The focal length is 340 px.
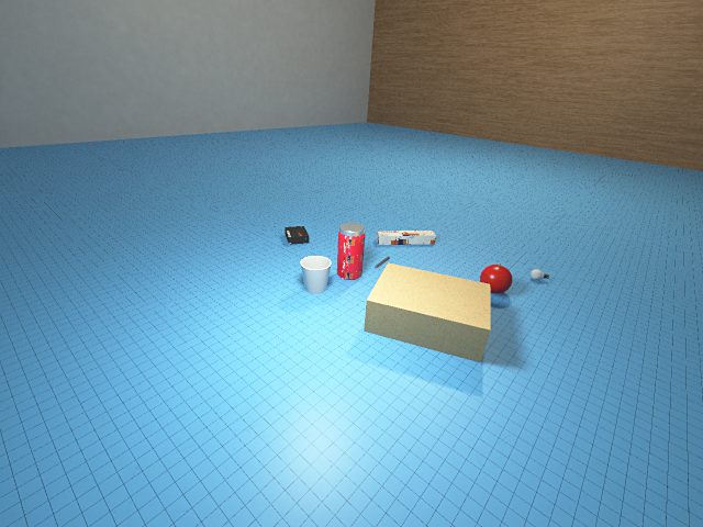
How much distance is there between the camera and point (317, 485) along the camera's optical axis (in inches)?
18.28

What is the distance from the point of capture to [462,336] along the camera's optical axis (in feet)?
2.212

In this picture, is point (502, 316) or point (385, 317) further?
point (502, 316)

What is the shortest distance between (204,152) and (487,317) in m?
2.273

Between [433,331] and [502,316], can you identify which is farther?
[502,316]

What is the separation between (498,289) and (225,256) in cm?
77.8

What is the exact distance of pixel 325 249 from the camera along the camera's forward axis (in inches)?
43.54

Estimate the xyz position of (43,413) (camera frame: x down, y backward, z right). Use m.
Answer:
(0.236, -0.538, -0.485)

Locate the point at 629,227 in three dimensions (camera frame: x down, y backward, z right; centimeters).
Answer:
(-15.1, -144.5, 117.7)

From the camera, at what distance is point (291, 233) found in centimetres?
113.9

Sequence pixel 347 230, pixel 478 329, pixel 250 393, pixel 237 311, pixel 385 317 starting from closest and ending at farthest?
pixel 250 393, pixel 478 329, pixel 385 317, pixel 237 311, pixel 347 230

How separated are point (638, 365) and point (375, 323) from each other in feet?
1.805

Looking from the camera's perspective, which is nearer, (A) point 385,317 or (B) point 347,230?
(A) point 385,317

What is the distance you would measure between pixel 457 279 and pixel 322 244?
49.1 cm

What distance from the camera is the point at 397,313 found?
704 millimetres

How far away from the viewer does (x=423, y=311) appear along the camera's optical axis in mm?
690

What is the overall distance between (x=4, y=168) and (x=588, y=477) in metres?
2.566

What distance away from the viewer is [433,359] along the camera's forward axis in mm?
689

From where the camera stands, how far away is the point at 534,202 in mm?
1698

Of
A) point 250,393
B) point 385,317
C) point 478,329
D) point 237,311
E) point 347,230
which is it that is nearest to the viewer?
point 250,393

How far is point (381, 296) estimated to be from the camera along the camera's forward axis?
28.64 inches

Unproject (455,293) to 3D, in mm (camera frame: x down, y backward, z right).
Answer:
(67, -754, 229)

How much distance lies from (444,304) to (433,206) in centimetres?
92.3
